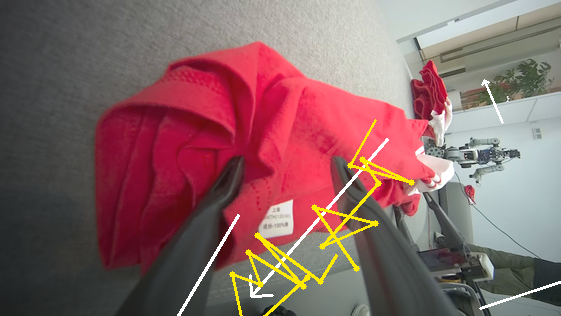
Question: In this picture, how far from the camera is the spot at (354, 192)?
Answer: 8.0 cm

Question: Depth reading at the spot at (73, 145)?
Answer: 7.2 cm

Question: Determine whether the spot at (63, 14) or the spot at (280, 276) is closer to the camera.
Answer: The spot at (63, 14)

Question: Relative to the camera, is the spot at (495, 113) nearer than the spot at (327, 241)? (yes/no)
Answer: No

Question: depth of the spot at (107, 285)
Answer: 8.9 cm

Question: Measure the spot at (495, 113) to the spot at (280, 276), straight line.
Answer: 323.9 cm

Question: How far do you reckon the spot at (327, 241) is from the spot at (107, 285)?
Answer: 16.7 cm

